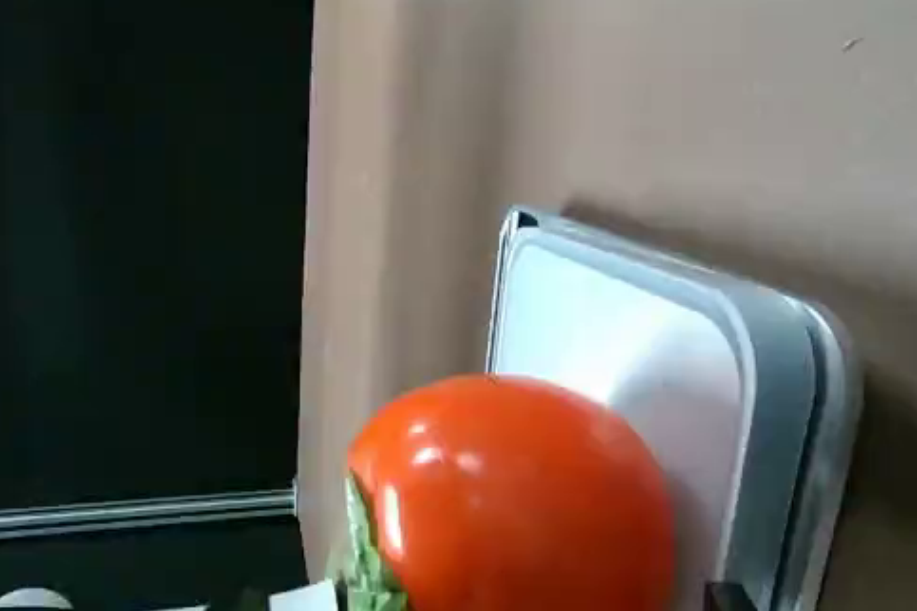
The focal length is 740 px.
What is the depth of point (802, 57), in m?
0.183
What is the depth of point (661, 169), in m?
0.241
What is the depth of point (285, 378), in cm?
139.1
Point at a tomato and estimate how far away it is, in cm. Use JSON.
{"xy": [515, 501], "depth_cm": 13.9}
